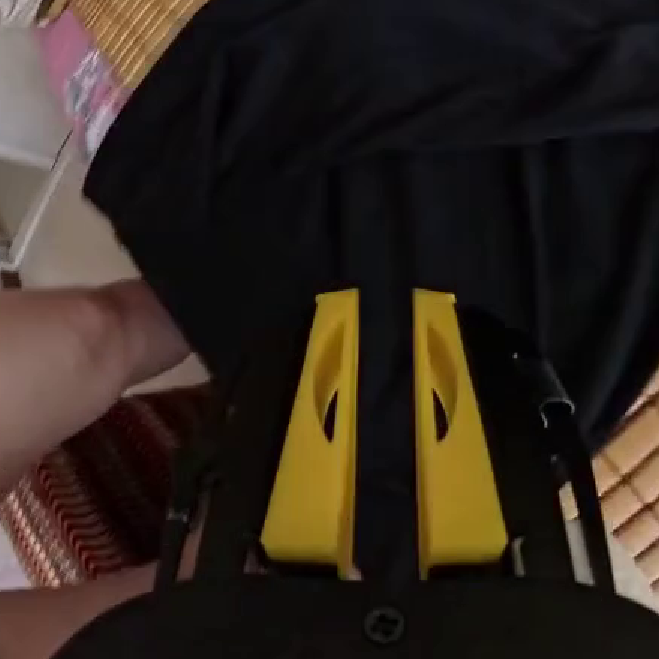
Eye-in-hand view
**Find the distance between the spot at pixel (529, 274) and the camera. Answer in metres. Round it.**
0.19 m

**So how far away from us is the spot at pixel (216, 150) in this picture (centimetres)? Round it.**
27 cm

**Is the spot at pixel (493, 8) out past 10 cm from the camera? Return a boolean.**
true

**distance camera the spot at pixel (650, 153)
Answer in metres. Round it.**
0.16 m

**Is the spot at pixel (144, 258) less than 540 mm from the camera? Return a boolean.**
true

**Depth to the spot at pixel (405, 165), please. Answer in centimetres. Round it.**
21 cm

